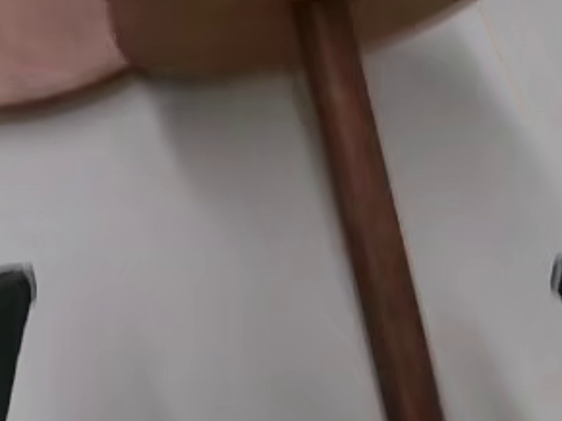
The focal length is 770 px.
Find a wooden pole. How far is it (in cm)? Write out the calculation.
Location: (321, 16)
Opposite edges: (371, 347), (423, 335)
Apparent span = √((423 - 371)² + (347 - 335)²) = 53 px
True span ≈ 1.1 cm
Distance = focal length × true span / apparent span = 770 × 1.1 / 53 = 16.0 cm
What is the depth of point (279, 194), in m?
0.199
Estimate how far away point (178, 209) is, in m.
0.195
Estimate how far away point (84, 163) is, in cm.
19.5
